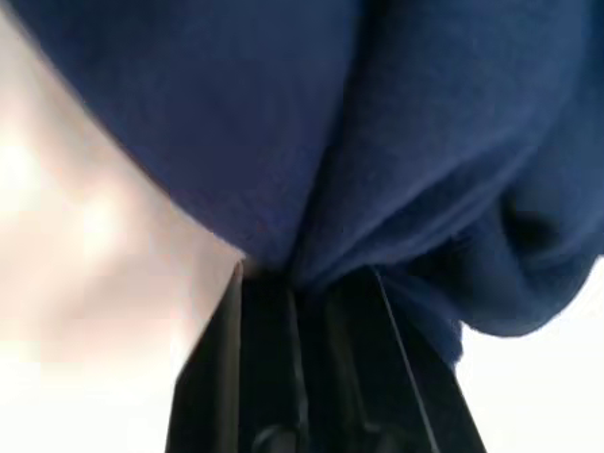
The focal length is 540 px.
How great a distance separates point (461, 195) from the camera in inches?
2.97

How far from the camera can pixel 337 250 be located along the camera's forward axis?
0.230 feet

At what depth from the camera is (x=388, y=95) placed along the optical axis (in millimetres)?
64

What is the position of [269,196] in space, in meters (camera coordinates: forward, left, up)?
(0.072, 0.004, 0.004)

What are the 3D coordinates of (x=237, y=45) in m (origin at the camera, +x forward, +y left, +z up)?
(0.062, 0.008, 0.021)

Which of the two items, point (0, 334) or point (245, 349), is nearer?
point (245, 349)

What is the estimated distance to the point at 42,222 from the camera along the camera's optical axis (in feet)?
0.315

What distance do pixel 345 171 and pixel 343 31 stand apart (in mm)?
17

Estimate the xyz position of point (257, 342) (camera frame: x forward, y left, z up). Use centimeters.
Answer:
(6.7, 0.6, -1.5)

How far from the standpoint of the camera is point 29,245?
3.80 inches

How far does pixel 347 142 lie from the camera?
0.068 meters

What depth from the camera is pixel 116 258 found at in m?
0.104

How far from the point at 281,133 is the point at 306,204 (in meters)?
0.010

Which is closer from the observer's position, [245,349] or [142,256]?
[245,349]

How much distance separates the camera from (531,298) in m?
0.099

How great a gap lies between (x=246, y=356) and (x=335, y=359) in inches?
0.45

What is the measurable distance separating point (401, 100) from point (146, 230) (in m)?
0.061

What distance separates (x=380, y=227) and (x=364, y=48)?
24 millimetres

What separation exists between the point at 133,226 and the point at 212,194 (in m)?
0.036

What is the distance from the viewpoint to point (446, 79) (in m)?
0.062

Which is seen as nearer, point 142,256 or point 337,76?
point 337,76
